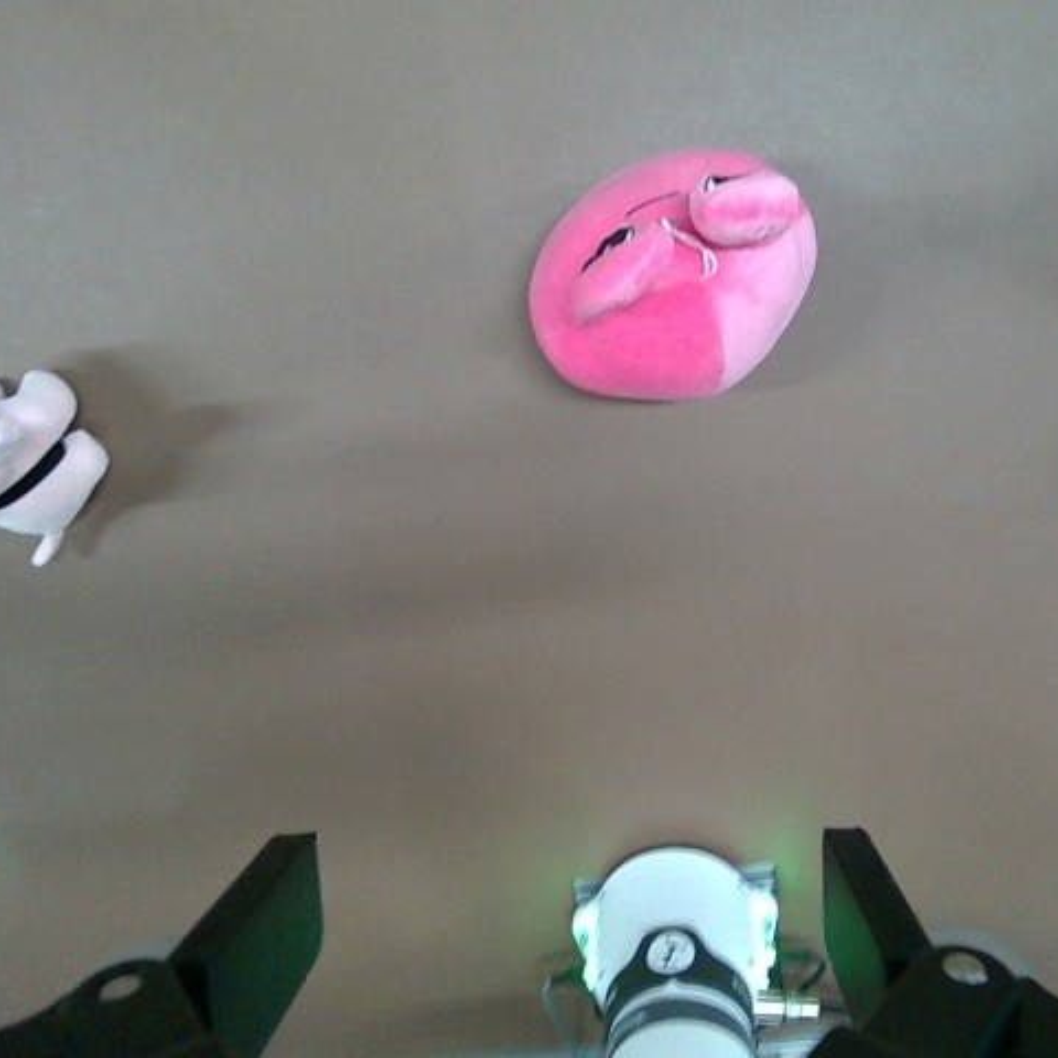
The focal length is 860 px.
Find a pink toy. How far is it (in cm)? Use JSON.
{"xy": [671, 281], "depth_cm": 47.8}
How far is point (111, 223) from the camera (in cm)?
61.6
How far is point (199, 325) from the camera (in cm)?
63.7
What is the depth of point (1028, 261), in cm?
60.7
